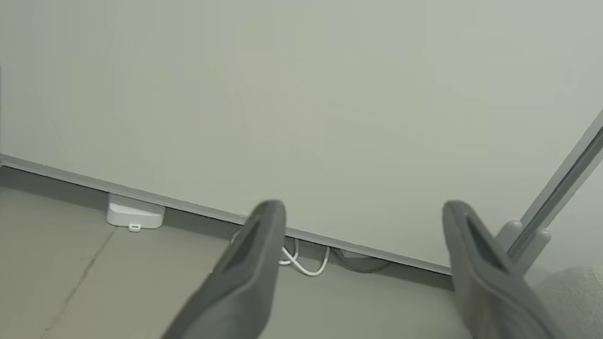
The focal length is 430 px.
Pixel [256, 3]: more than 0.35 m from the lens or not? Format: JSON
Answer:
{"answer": true}
